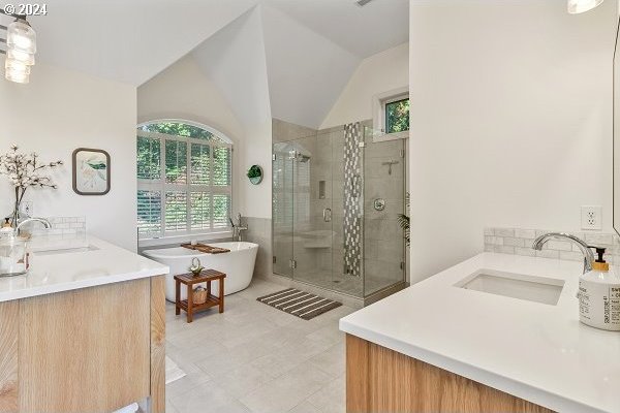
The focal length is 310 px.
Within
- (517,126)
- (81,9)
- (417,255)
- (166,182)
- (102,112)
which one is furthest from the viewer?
(166,182)

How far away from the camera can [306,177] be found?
4.51 metres

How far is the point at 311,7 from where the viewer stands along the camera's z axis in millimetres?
3414

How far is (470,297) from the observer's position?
1.01 meters

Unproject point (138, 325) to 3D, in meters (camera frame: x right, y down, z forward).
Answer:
(-0.83, 0.58, 1.50)

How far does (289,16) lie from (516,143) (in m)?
2.94

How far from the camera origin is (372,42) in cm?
411

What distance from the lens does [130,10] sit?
2.78m

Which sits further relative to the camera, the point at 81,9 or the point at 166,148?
the point at 166,148

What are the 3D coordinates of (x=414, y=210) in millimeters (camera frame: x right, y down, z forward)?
(719, 25, 2113)

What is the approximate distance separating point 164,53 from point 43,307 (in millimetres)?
2916

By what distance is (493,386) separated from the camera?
23.5 inches

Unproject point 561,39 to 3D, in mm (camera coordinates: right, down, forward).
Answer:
(1290, -856, 1581)

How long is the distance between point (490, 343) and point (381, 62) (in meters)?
4.36

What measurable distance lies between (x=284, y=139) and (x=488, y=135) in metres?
3.28

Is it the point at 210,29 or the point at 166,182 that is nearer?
the point at 210,29

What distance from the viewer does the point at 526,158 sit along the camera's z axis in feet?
5.58

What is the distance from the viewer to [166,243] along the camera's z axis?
427cm

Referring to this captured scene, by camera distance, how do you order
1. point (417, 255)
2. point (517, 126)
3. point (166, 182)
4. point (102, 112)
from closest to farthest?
point (517, 126), point (417, 255), point (102, 112), point (166, 182)

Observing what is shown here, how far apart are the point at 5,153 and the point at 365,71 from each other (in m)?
4.22

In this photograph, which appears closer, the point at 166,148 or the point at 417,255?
the point at 417,255

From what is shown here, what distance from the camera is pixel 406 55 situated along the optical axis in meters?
4.06

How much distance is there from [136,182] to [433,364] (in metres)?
3.81
